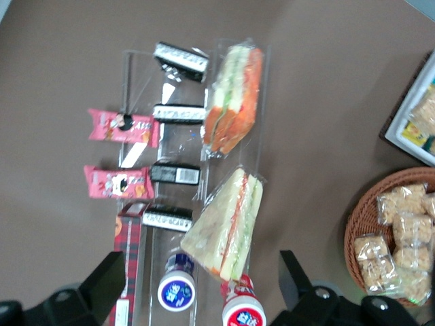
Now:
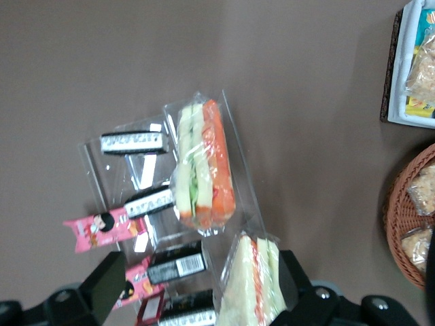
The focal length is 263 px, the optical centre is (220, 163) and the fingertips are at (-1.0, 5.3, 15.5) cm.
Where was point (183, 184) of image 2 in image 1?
[221, 90]
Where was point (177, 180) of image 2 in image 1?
[216, 88]
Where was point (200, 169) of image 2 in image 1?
[236, 87]
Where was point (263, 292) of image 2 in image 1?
[241, 208]
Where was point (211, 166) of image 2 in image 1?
[245, 89]
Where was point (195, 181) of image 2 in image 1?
[230, 94]
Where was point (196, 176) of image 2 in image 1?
[232, 91]
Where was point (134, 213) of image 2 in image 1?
[159, 116]
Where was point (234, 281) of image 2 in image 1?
[220, 197]
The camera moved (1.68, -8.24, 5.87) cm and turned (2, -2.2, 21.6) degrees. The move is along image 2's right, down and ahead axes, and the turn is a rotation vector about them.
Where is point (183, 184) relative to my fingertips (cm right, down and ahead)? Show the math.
In image 1: (221, 90)
Lens distortion: small
With the camera's turn undone = (221, 90) rotated by (-2, 2.2, -21.6) degrees = (206, 102)
Shift in y = 102 - 184 = -82 px
Pixels from centre = 102 - 163 = -61 px
Depth = (focal length * move down - pixels from centre * move ahead) / shift = (263 * (-8.24) - (-61) * 5.87) / (-82) = (-2167.12 - (-358.07)) / (-82) = -1809.05 / (-82) = 22.1 cm
Right of the camera = (x - centre x) * depth / focal length = (183 - 220) * 22.1 / 263 = -3.1 cm
Down from the camera = (y - centre y) * depth / focal length = (184 - 163) * 22.1 / 263 = 1.8 cm
Offset = (right, down, depth) - fingertips = (-3.1, 1.8, 22.1) - (-1.0, 5.3, 15.5) = (-2.1, -3.5, 6.6) cm
Between the fingers? no
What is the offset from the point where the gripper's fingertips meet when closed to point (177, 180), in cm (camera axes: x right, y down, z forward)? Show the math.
In image 1: (216, 88)
Lens distortion: small
With the camera's turn undone = (216, 88) rotated by (-2, 2.2, -21.6) degrees = (201, 103)
Shift in y = 103 - 180 = -77 px
Pixels from centre = 103 - 163 = -60 px
Depth = (focal length * move down - pixels from centre * move ahead) / shift = (263 * (-8.24) - (-60) * 5.87) / (-77) = (-2167.12 - (-352.2)) / (-77) = -1814.92 / (-77) = 23.6 cm
Right of the camera = (x - centre x) * depth / focal length = (177 - 220) * 23.6 / 263 = -3.9 cm
Down from the camera = (y - centre y) * depth / focal length = (180 - 163) * 23.6 / 263 = 1.5 cm
Offset = (right, down, depth) - fingertips = (-3.9, 1.5, 23.6) - (-1.0, 5.3, 15.5) = (-2.9, -3.8, 8.1) cm
Between the fingers? no
